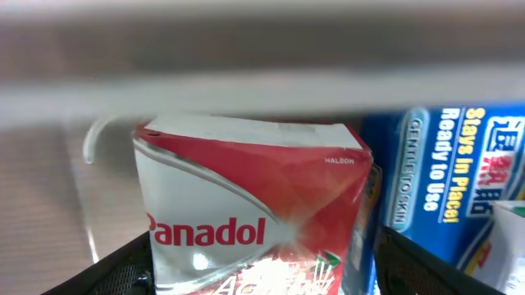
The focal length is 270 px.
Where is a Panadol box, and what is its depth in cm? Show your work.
Pixel: (246, 205)
Edge pixels: (145, 204), (360, 204)
Apparent span = 360 - 145 = 215 px
Actual span ~ 6.2 cm
Depth = focal length * actual span / apparent span = 270 * 6.2 / 215 = 7.8 cm
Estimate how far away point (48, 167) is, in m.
0.114
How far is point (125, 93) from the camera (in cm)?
10.8
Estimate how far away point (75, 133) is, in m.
0.111
